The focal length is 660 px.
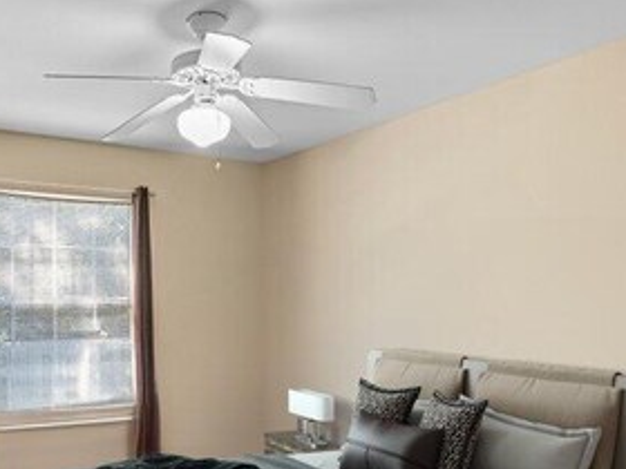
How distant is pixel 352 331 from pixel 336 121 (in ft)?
4.80

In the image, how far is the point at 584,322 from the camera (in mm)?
3470

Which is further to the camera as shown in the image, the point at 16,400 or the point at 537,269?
the point at 16,400

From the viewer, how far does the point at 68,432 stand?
469cm

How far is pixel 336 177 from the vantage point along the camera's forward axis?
5.14 m

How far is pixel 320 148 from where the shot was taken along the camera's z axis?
533cm

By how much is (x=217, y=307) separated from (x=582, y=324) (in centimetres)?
296

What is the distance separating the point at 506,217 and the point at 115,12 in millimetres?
2307

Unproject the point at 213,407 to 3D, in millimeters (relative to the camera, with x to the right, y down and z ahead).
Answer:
(-852, 1484, 5482)

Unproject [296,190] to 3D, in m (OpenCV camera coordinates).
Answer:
(-0.17, -0.34, 5.56)

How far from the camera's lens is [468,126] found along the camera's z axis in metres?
4.17

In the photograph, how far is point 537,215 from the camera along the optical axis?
374 cm

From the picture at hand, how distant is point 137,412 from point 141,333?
633 mm

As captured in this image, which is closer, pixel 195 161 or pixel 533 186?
pixel 533 186

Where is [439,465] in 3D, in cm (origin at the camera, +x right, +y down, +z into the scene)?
(57, 108, 314)

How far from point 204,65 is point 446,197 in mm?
2028

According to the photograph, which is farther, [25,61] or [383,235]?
[383,235]

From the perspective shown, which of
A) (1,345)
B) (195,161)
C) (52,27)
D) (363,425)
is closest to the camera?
(52,27)

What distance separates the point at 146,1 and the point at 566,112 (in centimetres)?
212

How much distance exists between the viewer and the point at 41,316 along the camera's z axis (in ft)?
15.4

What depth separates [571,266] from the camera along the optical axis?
11.7ft

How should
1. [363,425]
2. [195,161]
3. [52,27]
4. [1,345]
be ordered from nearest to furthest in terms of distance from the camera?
[52,27], [363,425], [1,345], [195,161]

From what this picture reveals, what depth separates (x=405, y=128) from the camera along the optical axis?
181 inches
